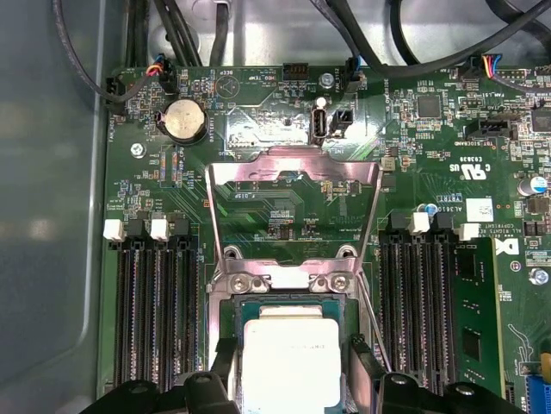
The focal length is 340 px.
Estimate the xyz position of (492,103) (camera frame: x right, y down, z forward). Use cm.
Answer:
(11.2, -5.5, 17.3)

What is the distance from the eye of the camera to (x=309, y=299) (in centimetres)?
15.7

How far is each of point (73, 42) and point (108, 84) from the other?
0.072 ft

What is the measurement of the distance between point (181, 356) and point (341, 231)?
95mm

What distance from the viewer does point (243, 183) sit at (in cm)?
16.8

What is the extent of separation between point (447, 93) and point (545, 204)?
0.07m

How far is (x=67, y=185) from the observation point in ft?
0.47

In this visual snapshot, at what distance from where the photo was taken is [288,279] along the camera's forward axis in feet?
0.52

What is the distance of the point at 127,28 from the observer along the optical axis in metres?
0.19

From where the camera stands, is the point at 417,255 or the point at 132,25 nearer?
the point at 417,255

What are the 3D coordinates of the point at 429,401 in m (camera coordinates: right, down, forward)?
(0.044, 0.053, 0.095)

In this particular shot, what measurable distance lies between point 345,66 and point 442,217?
3.28 inches

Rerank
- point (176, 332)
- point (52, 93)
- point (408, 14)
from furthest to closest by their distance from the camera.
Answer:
point (408, 14) > point (176, 332) > point (52, 93)

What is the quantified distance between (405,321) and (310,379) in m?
0.05

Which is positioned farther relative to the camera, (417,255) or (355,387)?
(417,255)

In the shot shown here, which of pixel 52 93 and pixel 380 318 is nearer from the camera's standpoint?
pixel 52 93

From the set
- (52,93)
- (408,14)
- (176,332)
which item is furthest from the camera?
(408,14)

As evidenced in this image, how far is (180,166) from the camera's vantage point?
0.554 feet

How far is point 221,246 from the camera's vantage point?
163mm

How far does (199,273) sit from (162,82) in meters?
0.09

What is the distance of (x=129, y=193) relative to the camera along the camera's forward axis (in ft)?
0.55

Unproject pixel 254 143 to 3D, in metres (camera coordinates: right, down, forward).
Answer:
(-0.010, -0.033, 0.170)

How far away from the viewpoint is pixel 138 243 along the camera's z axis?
0.504 ft
